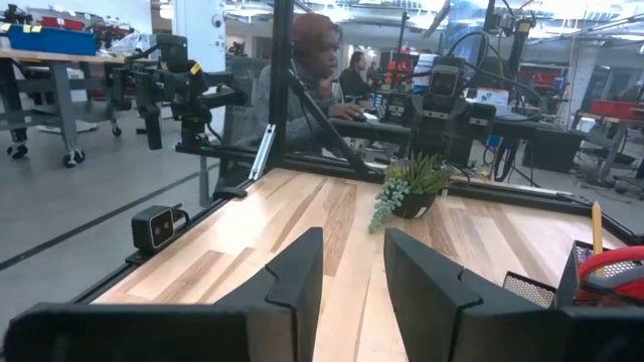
With respect to the fingers, the yellow pencil is located on the right.
The axial distance from the jaws to the yellow pencil is 0.236 metres.
